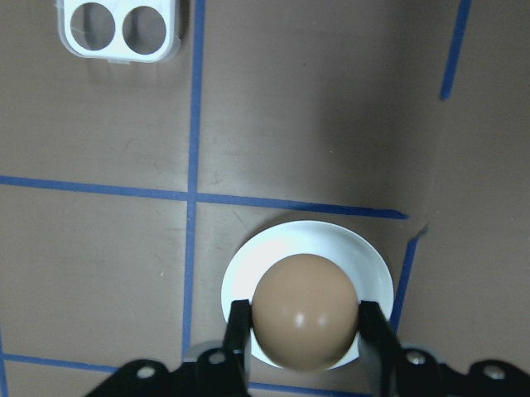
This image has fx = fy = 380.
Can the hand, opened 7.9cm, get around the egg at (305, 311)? yes
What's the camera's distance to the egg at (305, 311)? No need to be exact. roughly 13cm
